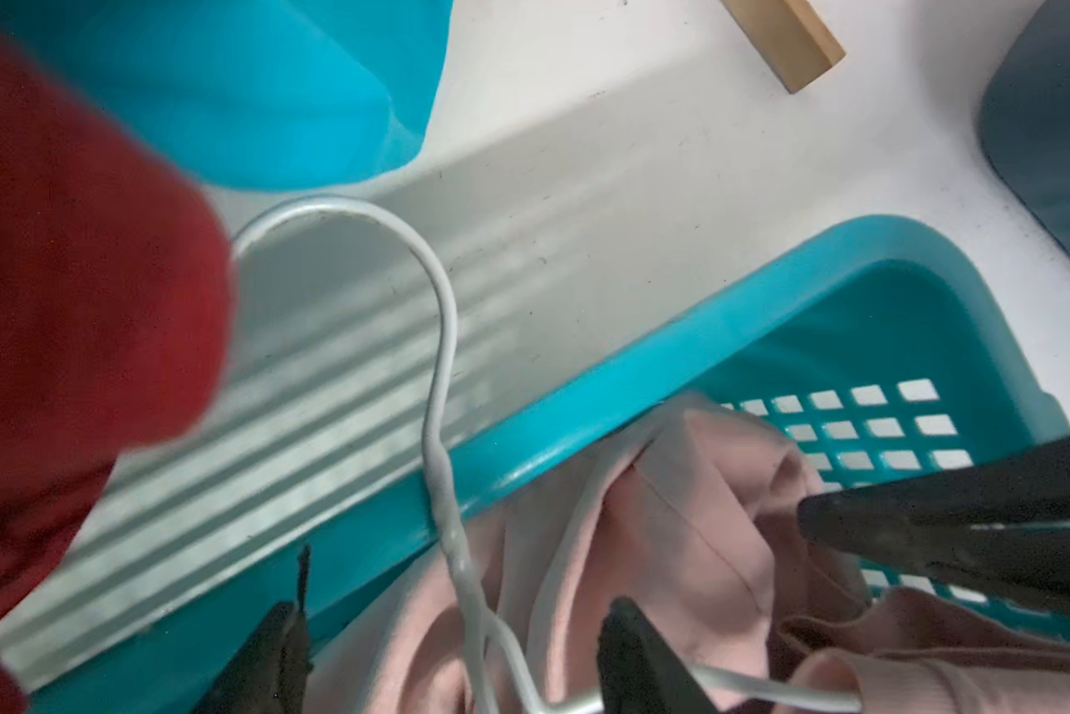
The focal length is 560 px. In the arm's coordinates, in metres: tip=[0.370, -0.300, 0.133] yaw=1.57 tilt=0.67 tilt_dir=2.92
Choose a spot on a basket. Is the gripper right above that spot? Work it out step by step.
Basket: pixel (856, 343)
Where the gripper would land: (402, 515)
Error right in the picture ≈ 0.130 m
Error up in the picture ≈ 0.054 m
Picture right, in the arm's axes = (cos(yaw), sin(yaw)) = (cos(1.57), sin(1.57)) = (0.001, 1.000)
Picture up, in the arm's axes = (-sin(yaw), cos(yaw)) = (-1.000, 0.001)
Move = error right × picture right + error up × picture up = 0.130 × (0.001, 1.000) + 0.054 × (-1.000, 0.001) = (-0.054, 0.130) m
New position = tip + move = (0.370, -0.300) + (-0.054, 0.130) = (0.316, -0.170) m
Distance to move = √((-0.054)² + 0.130²) = 0.141 m
Lined up (within 0.02 m)? 0.141 ≥ 0.02, so no
